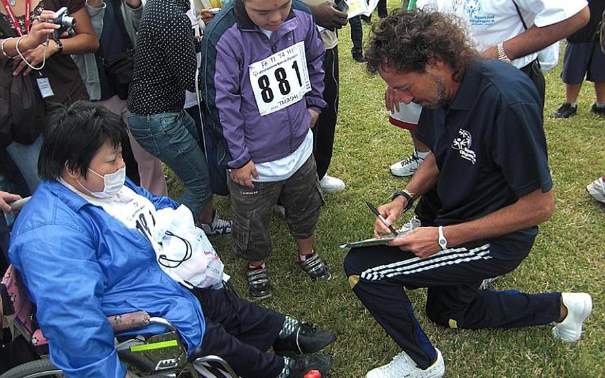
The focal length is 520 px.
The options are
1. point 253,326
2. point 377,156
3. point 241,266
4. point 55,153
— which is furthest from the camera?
point 377,156

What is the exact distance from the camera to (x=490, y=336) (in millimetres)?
2680

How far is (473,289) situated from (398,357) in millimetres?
495

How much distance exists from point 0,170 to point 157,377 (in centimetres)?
150

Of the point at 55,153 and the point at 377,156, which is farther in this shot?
the point at 377,156

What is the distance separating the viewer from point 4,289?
1.79m

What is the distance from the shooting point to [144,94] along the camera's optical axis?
274 cm

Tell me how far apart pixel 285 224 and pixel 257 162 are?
1142 mm

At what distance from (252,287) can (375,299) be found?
101 cm

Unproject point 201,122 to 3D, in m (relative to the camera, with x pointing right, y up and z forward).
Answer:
(-0.57, 0.37, 2.94)

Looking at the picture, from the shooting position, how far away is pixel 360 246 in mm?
2389

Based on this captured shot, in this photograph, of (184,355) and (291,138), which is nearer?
(184,355)

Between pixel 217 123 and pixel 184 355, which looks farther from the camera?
pixel 217 123

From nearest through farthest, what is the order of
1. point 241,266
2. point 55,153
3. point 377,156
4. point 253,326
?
point 55,153 → point 253,326 → point 241,266 → point 377,156

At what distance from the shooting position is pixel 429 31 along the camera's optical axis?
190cm

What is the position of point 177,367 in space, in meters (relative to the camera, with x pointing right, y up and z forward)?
(-0.48, -0.68, 1.99)

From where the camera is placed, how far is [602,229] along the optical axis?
3408mm

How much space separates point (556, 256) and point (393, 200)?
135 cm

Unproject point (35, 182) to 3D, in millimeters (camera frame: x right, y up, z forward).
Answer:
(-1378, 33, 2680)

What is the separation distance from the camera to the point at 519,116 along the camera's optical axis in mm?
1882

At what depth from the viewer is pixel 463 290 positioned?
8.34ft

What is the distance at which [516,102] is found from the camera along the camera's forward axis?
1.89 meters

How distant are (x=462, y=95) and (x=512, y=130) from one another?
25cm
